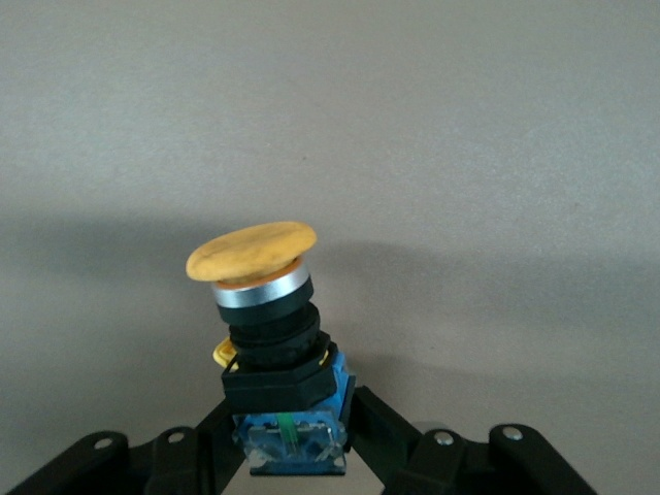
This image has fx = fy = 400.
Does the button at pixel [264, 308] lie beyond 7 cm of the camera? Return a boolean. true
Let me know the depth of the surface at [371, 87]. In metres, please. 0.181 m
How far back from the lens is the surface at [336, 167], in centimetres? 18.5 cm
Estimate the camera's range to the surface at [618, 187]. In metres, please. 0.181 m
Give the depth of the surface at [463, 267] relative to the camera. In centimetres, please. 18.9 cm
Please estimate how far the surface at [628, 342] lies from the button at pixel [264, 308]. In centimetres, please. 18.0 cm
